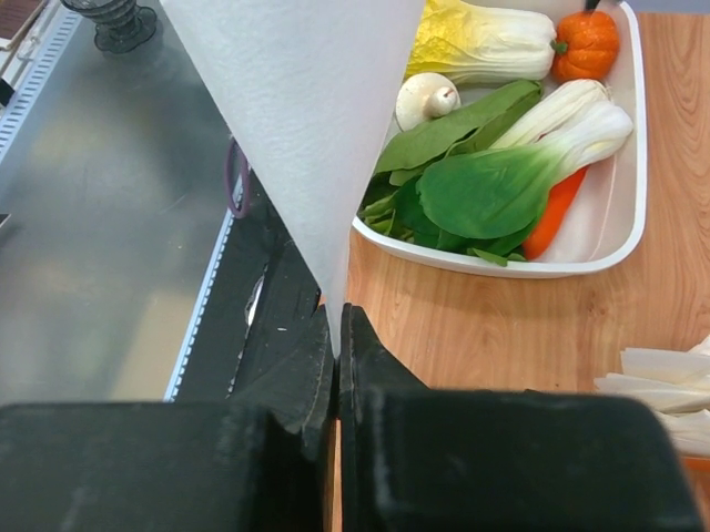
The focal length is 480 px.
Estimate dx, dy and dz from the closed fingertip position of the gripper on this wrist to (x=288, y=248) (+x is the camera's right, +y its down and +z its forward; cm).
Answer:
(-6.2, -3.6, 37.7)

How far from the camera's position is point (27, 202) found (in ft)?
1.917

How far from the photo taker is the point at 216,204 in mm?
558

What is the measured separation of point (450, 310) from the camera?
19.19 inches

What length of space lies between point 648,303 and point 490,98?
0.265 metres

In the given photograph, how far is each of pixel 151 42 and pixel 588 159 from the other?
0.602 metres

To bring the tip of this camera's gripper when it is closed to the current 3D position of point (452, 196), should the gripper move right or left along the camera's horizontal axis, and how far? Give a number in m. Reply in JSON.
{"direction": "right", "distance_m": 0.095}

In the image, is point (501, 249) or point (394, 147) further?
point (394, 147)

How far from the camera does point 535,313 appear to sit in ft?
1.569

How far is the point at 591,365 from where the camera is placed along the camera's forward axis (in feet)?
1.492

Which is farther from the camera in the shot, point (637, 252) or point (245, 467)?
point (637, 252)

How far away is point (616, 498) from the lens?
0.031 meters

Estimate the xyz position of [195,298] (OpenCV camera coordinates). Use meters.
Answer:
(-0.174, 0.036, 0.513)

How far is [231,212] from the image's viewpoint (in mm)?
550

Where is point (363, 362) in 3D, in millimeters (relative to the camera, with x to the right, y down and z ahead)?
(2, 20, 97)

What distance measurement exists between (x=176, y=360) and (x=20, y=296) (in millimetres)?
217

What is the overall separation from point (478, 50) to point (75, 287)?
525mm

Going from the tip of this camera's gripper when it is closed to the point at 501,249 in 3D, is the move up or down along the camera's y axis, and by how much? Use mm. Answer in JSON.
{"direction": "up", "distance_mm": 32}

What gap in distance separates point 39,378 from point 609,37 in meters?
0.710

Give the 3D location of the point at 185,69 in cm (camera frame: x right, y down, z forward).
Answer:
(-23.4, -27.2, 64.7)

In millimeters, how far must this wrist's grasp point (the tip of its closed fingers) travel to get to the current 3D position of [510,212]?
317

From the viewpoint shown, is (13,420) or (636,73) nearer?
(13,420)

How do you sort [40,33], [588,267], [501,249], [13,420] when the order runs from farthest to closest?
[40,33] → [501,249] → [588,267] → [13,420]

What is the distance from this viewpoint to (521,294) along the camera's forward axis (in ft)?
1.597

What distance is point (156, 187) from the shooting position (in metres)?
0.575

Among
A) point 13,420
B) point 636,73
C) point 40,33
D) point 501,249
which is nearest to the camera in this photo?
point 13,420

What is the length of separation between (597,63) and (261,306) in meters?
0.447
